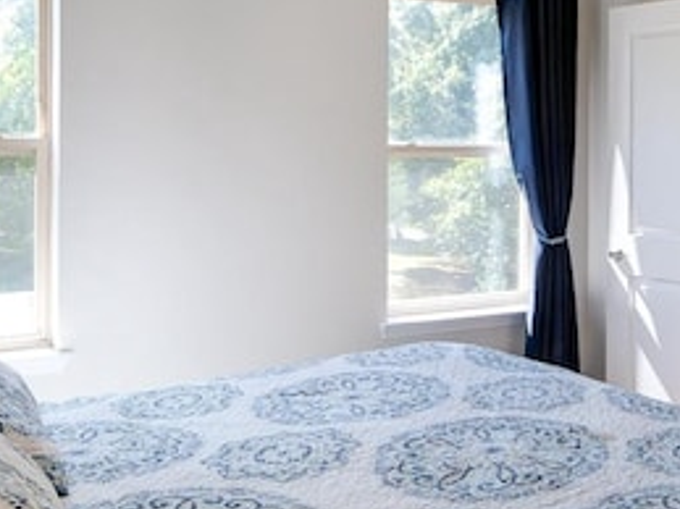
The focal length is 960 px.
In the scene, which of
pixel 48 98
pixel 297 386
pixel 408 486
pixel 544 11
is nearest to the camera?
pixel 408 486

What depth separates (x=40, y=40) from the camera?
361cm

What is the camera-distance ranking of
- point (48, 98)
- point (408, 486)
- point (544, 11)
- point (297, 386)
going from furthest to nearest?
point (544, 11) → point (48, 98) → point (297, 386) → point (408, 486)

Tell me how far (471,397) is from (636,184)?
2.15m

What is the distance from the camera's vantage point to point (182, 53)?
3.72 metres

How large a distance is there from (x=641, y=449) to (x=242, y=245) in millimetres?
2226

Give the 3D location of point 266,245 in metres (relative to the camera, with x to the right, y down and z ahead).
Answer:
(-0.28, -0.05, 3.95)

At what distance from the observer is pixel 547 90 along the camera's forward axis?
14.2 ft

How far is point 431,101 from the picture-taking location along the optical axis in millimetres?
4353

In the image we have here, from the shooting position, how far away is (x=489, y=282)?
460cm

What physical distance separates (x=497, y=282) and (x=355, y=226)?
0.89 metres

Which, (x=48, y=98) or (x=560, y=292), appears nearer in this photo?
(x=48, y=98)

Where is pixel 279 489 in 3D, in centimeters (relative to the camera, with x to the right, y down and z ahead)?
(-10, 43, 185)

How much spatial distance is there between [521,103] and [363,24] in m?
0.84

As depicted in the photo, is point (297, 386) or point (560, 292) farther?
point (560, 292)

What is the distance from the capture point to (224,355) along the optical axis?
392 centimetres

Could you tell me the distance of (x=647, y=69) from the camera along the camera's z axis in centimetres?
409

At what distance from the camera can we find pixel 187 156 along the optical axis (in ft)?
12.4

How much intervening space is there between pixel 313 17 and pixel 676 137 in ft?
5.35

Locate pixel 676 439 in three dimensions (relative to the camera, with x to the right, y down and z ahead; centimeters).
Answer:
(72, 40, 202)

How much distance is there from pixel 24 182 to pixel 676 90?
2.62 meters

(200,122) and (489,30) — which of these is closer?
(200,122)

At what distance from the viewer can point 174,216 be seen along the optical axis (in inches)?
149
